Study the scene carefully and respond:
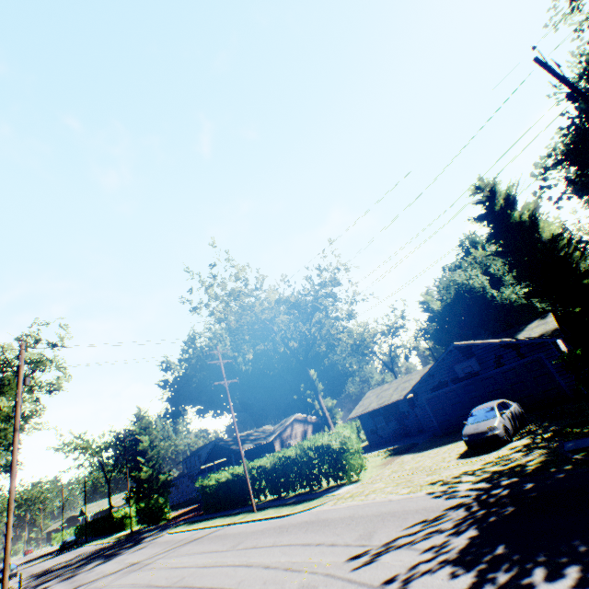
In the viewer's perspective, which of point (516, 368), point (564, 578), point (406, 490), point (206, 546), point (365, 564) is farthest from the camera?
point (516, 368)

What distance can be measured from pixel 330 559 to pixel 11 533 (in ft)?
42.6

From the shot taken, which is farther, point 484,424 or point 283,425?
point 283,425

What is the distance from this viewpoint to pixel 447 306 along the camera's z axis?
55.6m

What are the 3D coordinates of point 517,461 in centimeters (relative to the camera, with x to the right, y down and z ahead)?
(803, 601, 1059)

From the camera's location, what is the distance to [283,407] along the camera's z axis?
6550cm

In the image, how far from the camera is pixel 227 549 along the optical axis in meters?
13.6

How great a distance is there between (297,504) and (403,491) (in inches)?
300

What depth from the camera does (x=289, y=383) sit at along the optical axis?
217ft

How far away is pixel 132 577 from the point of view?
49.3 ft

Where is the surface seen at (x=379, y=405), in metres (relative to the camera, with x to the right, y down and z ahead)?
(9.01, 11.74, 31.17)

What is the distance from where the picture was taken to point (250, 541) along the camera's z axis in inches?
532

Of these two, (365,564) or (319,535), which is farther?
(319,535)

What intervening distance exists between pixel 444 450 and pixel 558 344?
13416 millimetres

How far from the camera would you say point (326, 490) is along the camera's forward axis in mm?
17812

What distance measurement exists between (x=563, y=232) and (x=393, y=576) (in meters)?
39.4

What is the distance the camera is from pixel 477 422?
48.6ft

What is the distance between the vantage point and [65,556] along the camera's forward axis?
39969mm

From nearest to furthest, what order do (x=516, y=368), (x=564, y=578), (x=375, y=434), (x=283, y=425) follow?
(x=564, y=578)
(x=516, y=368)
(x=375, y=434)
(x=283, y=425)

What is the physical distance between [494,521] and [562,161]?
32.6 m

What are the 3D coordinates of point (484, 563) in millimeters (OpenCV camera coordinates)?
(3748, 5309, 5809)

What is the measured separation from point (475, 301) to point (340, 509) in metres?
46.8

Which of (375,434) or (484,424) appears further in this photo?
(375,434)
